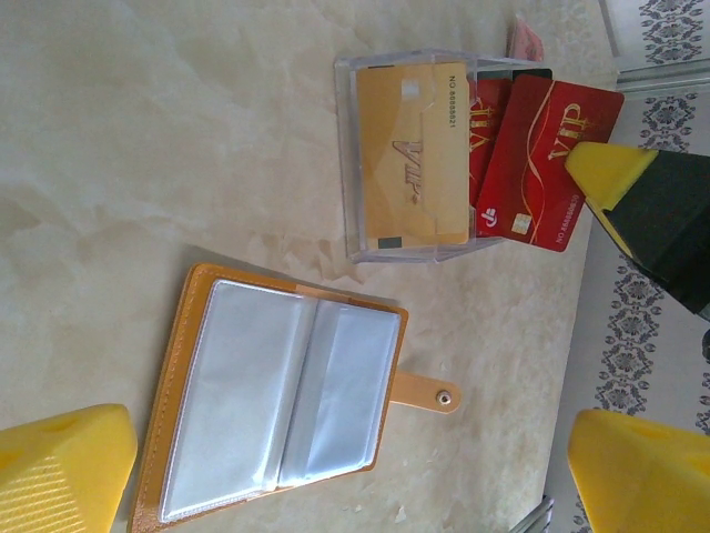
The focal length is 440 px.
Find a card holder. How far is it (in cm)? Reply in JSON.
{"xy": [274, 394], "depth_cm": 20.3}
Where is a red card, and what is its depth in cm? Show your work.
Position in the image: (530, 200)
Edge pixels: (522, 241), (570, 85)
Size in pixels = √((570 - 522)² + (241 - 85)²) = 163 px
Real size ≈ 8.4 cm
Distance = focal length · real size / size in pixels = 440 · 8.4 / 163 = 22.7 cm
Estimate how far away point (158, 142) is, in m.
0.154
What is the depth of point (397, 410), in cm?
30.6
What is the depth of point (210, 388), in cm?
17.7
